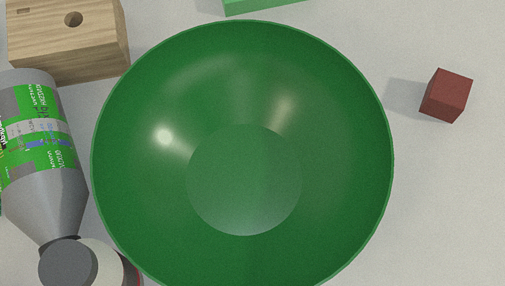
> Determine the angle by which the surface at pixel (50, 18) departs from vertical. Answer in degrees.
90
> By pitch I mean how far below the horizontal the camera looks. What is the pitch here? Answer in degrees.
69
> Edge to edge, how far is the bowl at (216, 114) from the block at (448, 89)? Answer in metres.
0.06
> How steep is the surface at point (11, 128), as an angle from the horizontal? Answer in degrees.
5
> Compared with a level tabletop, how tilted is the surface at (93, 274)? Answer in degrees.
89
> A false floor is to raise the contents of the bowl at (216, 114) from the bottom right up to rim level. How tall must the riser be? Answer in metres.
0.07
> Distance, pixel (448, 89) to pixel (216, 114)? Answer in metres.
0.19
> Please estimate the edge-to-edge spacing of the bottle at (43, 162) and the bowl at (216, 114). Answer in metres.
0.02
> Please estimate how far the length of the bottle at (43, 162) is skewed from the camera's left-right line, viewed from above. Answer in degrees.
68
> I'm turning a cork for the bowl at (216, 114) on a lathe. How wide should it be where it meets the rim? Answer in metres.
0.20
